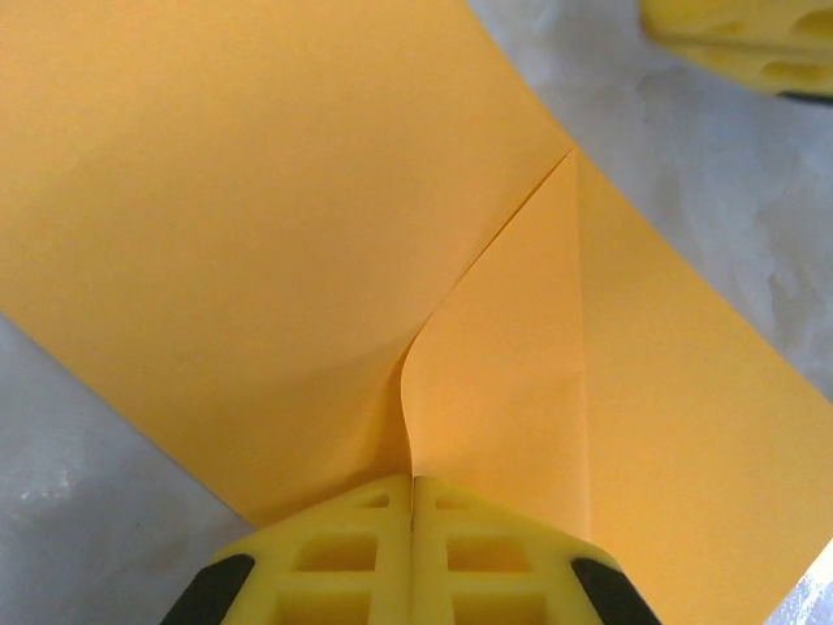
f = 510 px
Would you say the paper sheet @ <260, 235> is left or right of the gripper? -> left
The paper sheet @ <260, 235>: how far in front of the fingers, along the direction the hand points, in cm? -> 1.5
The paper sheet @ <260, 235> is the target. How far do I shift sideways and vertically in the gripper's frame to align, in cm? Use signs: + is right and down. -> -2.6, -4.6
